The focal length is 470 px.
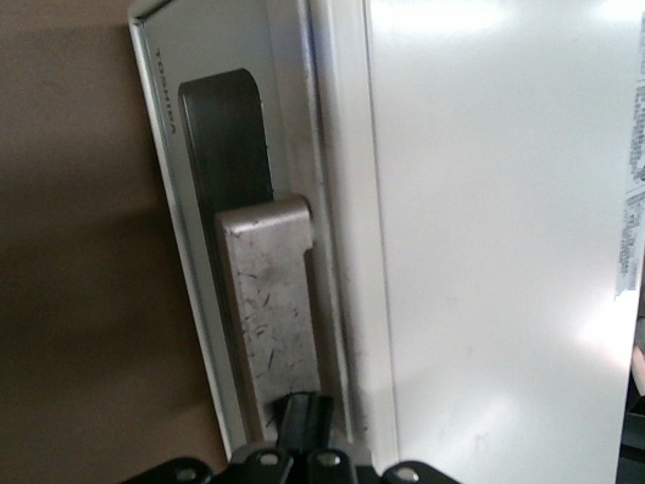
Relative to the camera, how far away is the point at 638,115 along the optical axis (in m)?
0.21

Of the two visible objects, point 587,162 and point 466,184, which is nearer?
point 466,184

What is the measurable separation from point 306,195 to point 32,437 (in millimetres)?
263

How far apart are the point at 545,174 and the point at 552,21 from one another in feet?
0.18

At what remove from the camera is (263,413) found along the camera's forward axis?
14.6 centimetres

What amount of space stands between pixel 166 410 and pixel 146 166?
17.0 cm

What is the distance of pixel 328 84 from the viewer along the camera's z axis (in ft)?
0.40

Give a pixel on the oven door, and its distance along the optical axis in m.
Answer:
(200,143), 0.234 m

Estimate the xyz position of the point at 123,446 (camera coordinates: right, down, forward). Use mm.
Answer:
(-136, 140, 323)

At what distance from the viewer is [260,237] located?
0.13 metres

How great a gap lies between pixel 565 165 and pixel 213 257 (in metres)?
0.18

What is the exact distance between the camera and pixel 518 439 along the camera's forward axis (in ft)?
0.69

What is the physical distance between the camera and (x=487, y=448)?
7.69 inches

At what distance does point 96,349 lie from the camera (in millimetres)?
302

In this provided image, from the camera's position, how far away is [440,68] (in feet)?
0.46

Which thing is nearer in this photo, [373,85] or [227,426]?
[373,85]

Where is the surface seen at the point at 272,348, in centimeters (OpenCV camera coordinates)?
(-1.5, 3.2, 14.3)
